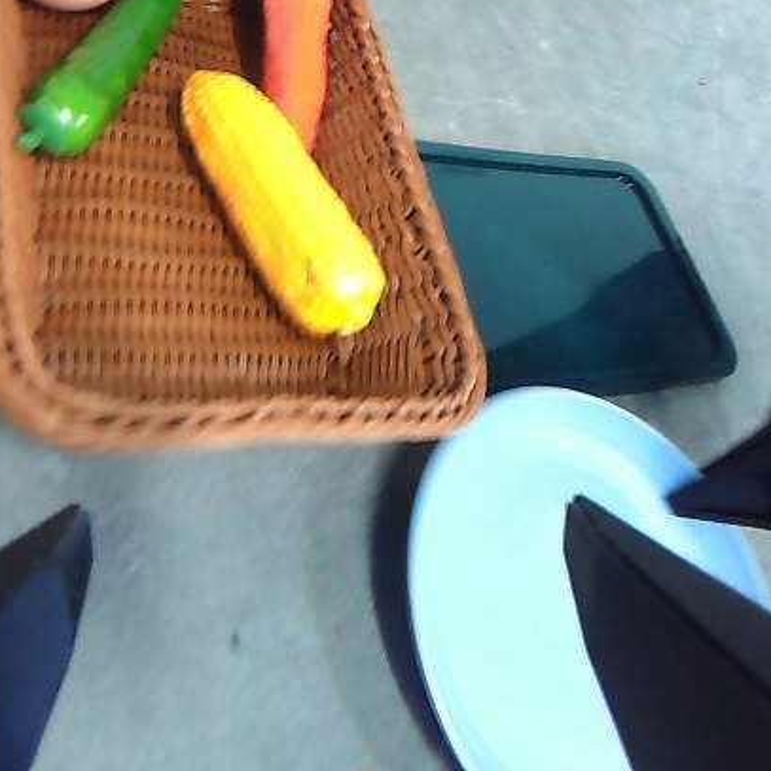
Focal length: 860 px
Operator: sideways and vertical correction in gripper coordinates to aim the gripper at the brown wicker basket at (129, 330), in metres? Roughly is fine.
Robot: Left by 0.08 metres / down by 0.05 metres
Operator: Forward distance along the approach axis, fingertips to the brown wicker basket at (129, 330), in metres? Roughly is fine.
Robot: 0.22 metres
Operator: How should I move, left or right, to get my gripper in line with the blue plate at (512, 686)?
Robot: Right
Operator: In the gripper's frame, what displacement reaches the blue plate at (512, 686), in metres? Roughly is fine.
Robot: Right by 0.07 metres / down by 0.20 metres / forward by 0.18 metres
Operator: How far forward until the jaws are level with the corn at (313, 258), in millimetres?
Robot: 234 millimetres
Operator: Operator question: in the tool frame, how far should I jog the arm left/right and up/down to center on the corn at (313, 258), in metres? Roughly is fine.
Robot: Left by 0.01 metres / down by 0.03 metres
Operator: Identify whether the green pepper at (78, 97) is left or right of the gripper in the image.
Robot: Left
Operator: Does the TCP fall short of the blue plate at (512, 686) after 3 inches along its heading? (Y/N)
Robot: Y
